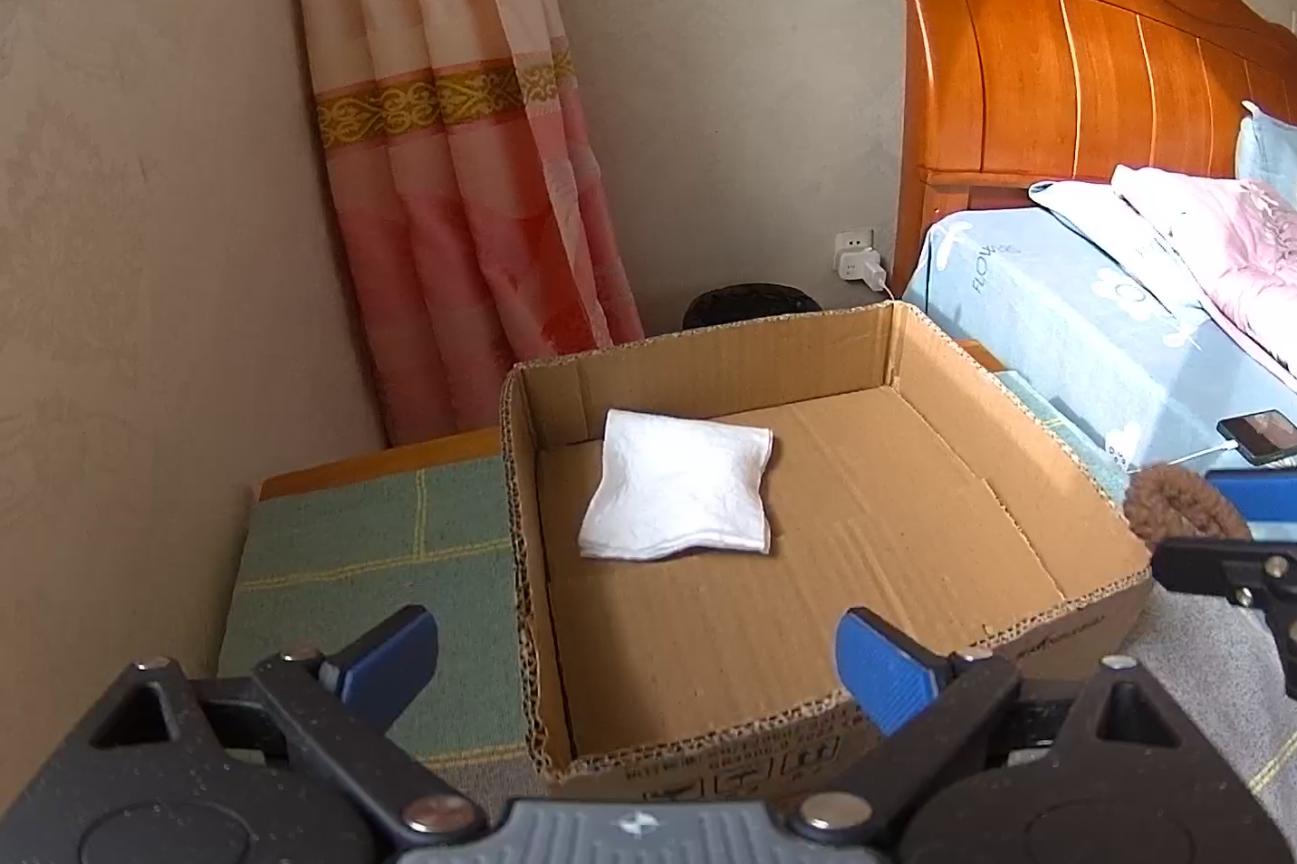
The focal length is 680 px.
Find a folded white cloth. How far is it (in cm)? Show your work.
Location: (681, 493)
Opposite edges: (598, 483), (759, 492)
Size in the image = sqrt((759 - 598)^2 + (492 - 483)^2) = 161 px
Actual size: about 8.4 cm
Distance = focal length * actual size / size in the image = 680 * 8.4 / 161 = 35.5 cm
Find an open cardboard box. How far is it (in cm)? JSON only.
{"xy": [1089, 571], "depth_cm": 25.5}
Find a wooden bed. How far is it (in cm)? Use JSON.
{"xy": [1098, 56], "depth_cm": 91.5}
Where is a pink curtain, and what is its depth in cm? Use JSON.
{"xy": [456, 147], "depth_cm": 65.9}
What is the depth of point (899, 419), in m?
0.401
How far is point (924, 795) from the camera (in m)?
0.063
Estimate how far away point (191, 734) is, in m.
0.065
